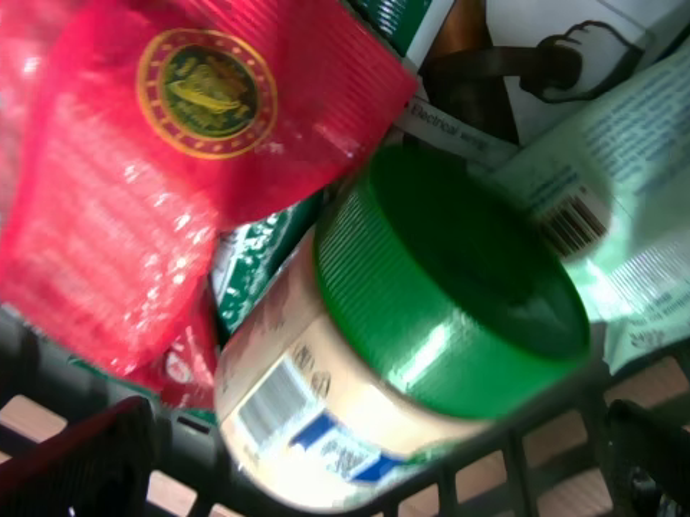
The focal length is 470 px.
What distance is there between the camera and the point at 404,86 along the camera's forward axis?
11.4 cm

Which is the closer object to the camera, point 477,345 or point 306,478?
point 477,345

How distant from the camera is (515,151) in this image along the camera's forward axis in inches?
4.89

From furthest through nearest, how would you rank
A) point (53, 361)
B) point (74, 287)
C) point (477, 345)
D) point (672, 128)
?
point (53, 361) → point (74, 287) → point (672, 128) → point (477, 345)

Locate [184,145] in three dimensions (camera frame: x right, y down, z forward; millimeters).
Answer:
(-35, -25, 106)

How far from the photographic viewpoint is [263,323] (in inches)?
4.44

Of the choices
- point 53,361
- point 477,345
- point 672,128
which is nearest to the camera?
point 477,345

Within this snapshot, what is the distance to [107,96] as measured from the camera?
103mm

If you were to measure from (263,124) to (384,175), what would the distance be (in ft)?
0.11

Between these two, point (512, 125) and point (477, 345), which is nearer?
point (477, 345)

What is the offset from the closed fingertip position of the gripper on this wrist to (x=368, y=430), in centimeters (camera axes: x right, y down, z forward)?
(0.0, 0.2, 0.3)

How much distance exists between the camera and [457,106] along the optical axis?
0.386 feet

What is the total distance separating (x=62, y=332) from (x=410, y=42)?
0.13 metres

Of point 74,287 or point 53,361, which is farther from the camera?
point 53,361

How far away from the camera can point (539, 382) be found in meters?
0.09

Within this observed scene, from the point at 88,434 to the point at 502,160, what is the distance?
0.11 meters

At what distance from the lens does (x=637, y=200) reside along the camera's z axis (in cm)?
11.2

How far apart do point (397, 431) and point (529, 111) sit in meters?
0.09

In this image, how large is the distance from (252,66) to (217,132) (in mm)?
17

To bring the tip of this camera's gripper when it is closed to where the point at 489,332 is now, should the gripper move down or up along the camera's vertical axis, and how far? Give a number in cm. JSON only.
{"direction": "up", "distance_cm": 2.1}

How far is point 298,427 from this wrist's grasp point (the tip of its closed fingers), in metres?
0.02

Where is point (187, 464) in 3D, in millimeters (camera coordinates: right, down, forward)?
(-79, 104, 239)

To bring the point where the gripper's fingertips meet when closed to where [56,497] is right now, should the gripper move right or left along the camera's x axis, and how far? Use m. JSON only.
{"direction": "left", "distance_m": 0.048}

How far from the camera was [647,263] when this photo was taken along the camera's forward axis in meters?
0.12

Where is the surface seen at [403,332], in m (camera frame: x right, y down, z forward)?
(0.011, 0.014, 0.086)

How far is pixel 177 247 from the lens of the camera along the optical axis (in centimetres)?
11.9

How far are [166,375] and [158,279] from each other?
0.248ft
